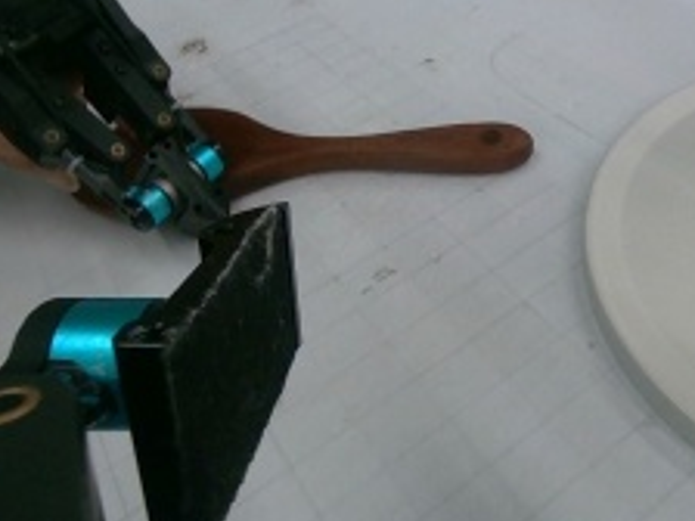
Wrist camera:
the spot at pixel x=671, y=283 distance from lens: 20.9cm
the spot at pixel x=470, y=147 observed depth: 27.8cm
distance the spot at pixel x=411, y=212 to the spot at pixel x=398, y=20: 16.5cm
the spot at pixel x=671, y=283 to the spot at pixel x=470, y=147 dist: 10.4cm
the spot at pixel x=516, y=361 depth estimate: 22.0cm
